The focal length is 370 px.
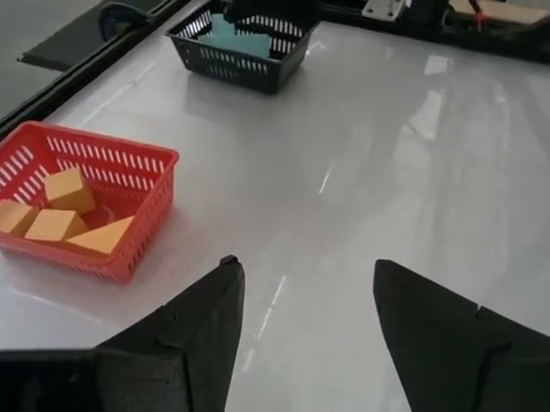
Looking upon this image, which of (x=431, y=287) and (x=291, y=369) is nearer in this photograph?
(x=431, y=287)

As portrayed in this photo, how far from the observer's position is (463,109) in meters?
0.430

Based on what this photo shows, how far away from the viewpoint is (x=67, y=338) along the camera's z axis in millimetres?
266

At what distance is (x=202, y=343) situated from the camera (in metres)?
0.066

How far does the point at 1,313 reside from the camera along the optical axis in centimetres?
27.8

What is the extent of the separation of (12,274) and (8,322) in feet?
0.138

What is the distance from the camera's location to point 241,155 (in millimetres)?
383

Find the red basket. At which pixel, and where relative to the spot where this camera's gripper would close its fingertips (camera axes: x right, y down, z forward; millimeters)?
(136,246), offset (-117, 11, 176)

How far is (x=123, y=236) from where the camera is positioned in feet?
0.844

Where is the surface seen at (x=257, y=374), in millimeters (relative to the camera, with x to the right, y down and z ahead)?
(-12, 115, 251)

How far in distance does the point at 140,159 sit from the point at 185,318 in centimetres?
27.1

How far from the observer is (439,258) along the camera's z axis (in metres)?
0.307

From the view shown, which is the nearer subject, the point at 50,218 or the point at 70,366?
the point at 70,366

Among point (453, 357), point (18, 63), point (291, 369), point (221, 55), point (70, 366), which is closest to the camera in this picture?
point (70, 366)

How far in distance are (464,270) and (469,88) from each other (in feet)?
0.872

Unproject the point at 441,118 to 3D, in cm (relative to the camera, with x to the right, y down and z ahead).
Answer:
(18.9, -9.9, 42.0)

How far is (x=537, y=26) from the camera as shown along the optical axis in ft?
1.577

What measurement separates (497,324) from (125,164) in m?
0.313
